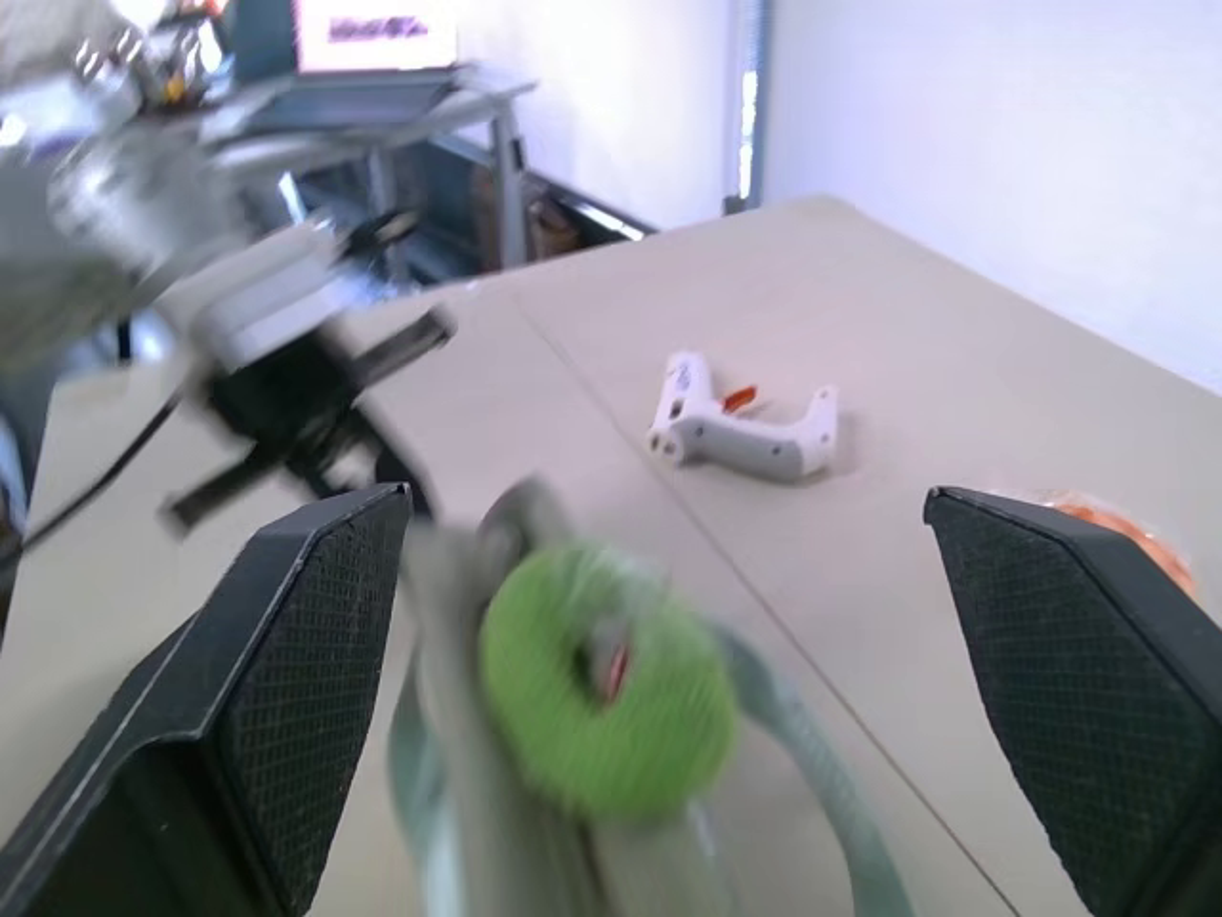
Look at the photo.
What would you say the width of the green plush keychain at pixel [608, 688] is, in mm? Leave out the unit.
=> 74
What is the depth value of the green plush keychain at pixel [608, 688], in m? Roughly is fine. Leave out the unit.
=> 0.19
